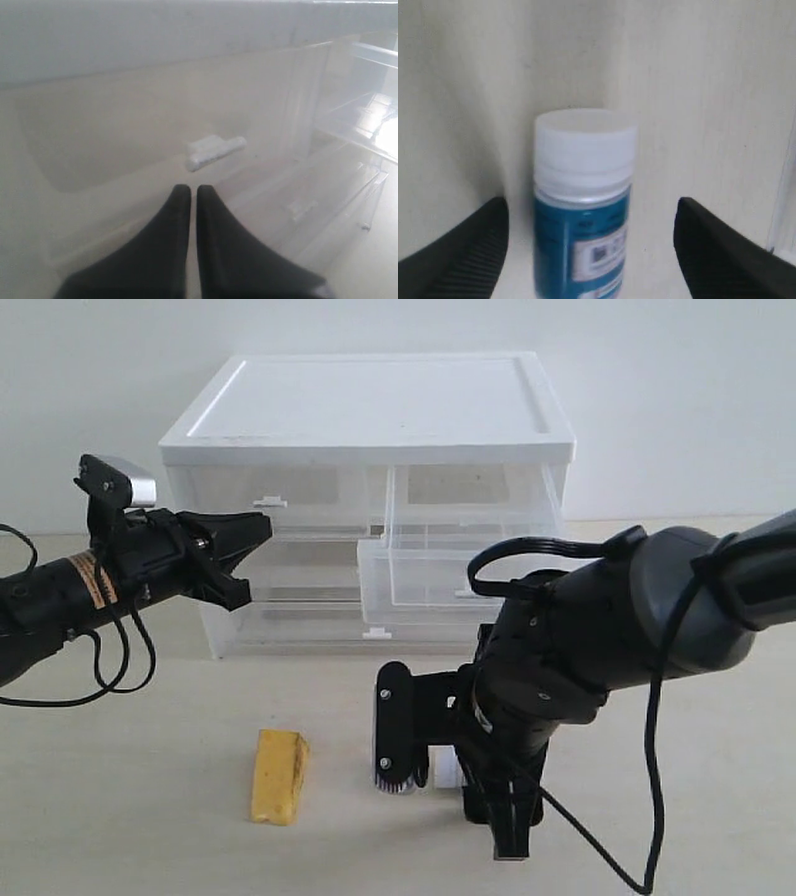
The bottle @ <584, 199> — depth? Looks like 0.098 meters.
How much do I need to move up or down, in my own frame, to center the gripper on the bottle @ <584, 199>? Just 0.018 meters up.
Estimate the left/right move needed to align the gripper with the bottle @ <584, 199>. Roughly 0.004 meters left for the bottle @ <584, 199>.
